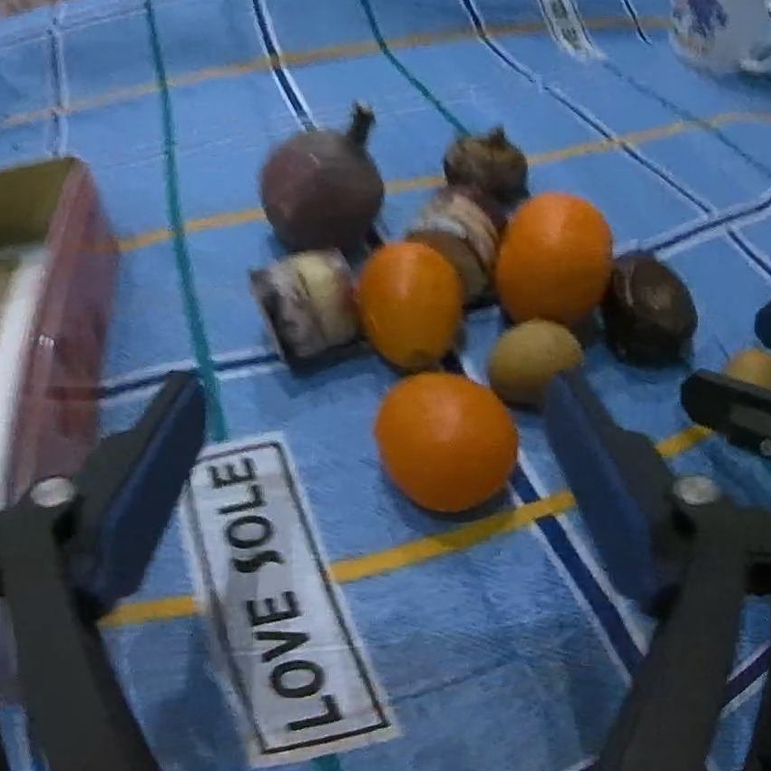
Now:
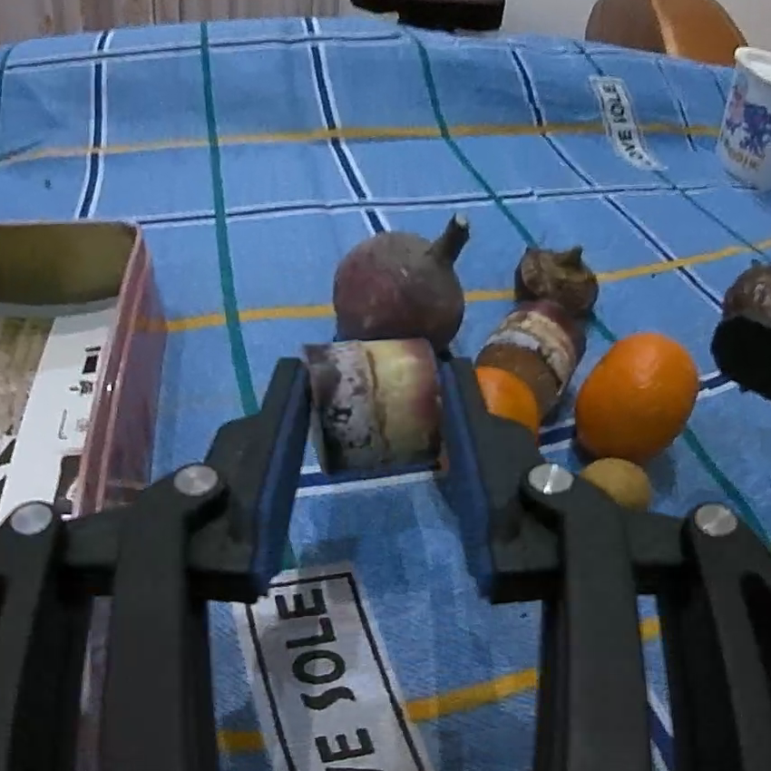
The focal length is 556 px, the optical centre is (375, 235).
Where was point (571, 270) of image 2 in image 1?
[496, 150]
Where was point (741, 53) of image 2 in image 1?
out of view
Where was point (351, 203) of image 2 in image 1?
[291, 121]
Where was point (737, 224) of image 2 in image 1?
[687, 104]
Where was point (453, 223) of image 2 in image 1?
[359, 110]
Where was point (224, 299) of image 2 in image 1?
[170, 216]
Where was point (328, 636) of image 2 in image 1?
[258, 502]
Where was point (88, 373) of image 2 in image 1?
hidden
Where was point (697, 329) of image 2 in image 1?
[637, 200]
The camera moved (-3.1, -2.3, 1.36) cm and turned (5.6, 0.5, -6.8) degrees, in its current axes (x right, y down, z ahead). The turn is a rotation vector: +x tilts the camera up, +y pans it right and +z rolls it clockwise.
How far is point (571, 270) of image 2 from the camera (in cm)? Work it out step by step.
In image 1: (496, 150)
Lens distortion: too large to triangulate
Depth ≈ 23.1 cm
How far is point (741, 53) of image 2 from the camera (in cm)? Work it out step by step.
In image 1: out of view, so can't triangulate
Depth ≈ 37.2 cm
